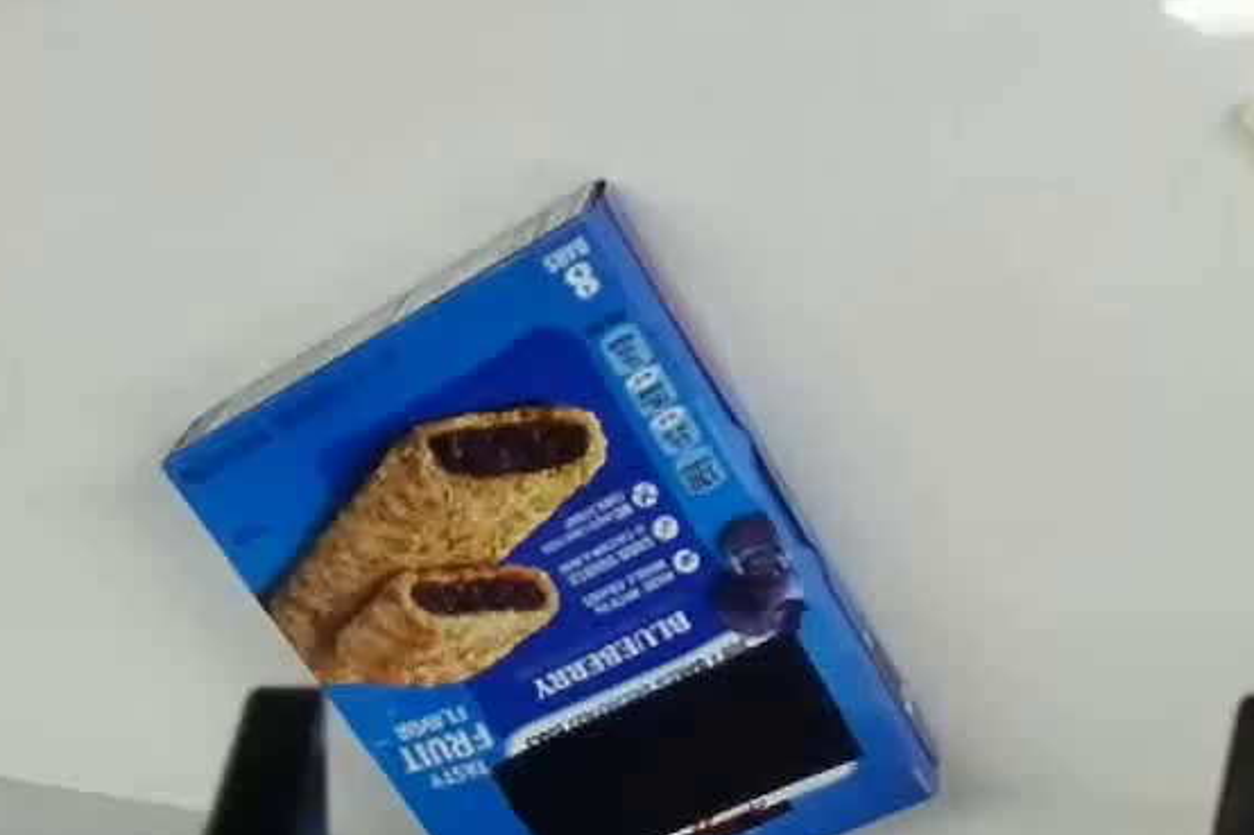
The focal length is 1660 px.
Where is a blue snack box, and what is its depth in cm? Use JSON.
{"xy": [553, 553], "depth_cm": 46.4}
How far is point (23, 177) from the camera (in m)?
0.486
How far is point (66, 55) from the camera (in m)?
0.468
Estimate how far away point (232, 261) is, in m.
0.487
